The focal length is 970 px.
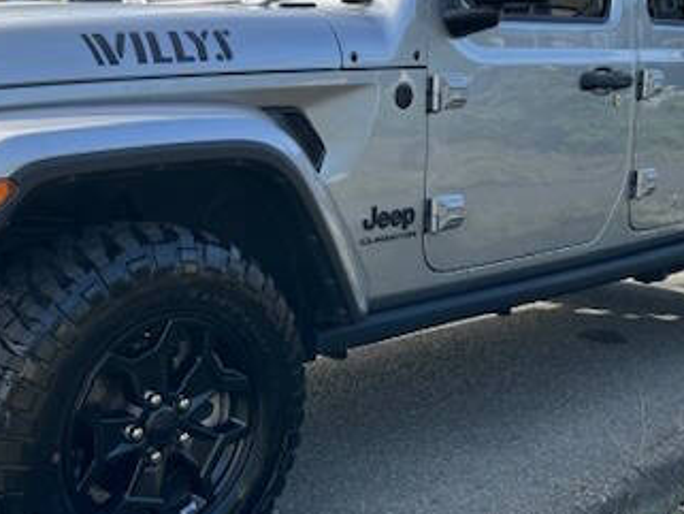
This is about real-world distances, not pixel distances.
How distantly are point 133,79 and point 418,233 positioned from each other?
3.55 feet

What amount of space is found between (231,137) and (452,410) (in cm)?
192

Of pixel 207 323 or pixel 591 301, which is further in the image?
pixel 591 301

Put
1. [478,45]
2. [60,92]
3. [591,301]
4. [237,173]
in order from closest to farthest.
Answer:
[60,92]
[237,173]
[478,45]
[591,301]

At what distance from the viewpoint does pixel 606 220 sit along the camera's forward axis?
376 centimetres

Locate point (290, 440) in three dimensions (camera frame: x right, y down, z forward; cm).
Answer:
(-14, 48, 257)

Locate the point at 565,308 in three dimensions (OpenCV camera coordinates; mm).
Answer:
(1200, 275, 5424)

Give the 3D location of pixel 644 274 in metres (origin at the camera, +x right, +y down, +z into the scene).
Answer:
(1.23, 0.07, 4.14)

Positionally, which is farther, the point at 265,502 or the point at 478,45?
the point at 478,45

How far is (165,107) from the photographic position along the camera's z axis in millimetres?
2301

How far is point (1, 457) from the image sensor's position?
6.56 ft

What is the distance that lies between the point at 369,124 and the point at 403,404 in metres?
1.49

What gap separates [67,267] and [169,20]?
73 centimetres

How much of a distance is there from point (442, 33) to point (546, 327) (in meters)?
2.43

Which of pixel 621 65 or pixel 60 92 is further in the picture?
pixel 621 65

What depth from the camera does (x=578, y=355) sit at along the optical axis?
15.2 ft

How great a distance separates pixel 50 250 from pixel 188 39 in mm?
657

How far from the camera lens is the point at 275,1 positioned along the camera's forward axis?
3047mm

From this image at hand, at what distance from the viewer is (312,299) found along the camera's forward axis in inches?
112

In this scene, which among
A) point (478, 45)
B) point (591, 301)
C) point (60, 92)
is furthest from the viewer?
point (591, 301)

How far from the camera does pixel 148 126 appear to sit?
2176 millimetres

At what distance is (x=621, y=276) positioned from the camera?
387 cm

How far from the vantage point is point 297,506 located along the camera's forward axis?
2989mm
